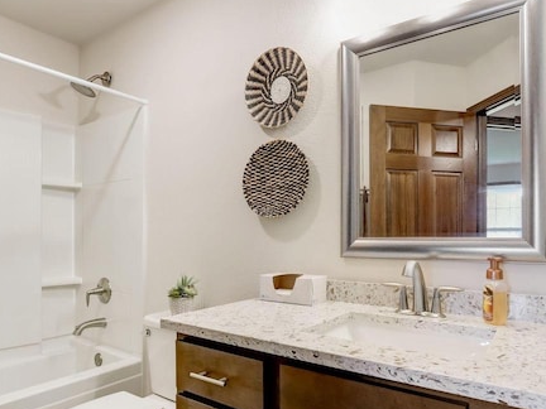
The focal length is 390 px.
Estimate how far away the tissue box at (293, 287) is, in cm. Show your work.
Opposite edges: (259, 286), (327, 291)
True span ≈ 24.9 cm
Apparent span = sqrt((327 - 259)^2 + (291 - 286)^2) = 68 px
Distance = focal length * true span / apparent span = 390 * 24.9 / 68 = 142.8 cm
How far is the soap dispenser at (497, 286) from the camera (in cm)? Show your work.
Opposite edges: (495, 256), (495, 325)
True span ≈ 19.1 cm
Apparent span = 325 - 256 = 69 px
Distance = focal length * true span / apparent span = 390 * 19.1 / 69 = 108.0 cm
